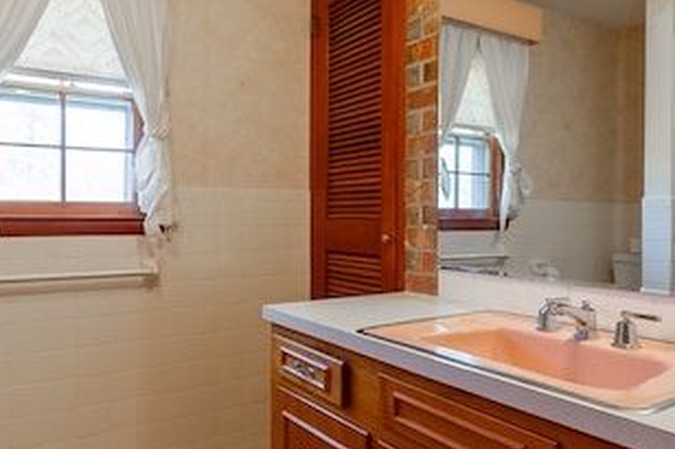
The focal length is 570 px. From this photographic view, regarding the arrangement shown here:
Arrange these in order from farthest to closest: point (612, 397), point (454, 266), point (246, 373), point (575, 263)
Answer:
point (246, 373), point (454, 266), point (575, 263), point (612, 397)

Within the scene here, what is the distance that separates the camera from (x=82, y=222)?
2.20 metres

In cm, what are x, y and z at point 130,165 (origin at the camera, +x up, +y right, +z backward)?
(25, -86, -235)

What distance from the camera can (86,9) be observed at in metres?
2.22

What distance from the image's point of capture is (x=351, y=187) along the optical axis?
248 cm

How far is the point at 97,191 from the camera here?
7.48 ft

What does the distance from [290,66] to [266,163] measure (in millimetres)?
478

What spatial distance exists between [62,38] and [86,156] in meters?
0.46

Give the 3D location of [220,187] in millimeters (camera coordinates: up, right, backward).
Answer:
(166, -520, -2516)

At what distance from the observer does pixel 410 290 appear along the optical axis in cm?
217

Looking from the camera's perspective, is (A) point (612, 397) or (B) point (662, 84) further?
(B) point (662, 84)

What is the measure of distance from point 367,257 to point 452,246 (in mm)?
493

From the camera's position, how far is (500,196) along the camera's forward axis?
6.02 ft

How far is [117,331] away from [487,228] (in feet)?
4.90

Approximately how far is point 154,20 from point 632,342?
6.59 ft

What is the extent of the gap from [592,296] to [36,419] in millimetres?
1989

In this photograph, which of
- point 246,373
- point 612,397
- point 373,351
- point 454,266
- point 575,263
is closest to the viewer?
point 612,397

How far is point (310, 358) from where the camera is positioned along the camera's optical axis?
1622 millimetres

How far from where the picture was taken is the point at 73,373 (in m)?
2.20

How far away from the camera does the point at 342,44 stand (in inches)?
99.6

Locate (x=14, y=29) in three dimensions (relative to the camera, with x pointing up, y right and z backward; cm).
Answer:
(69, -114, -199)

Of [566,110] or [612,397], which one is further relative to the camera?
[566,110]

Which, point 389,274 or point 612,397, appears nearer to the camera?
point 612,397
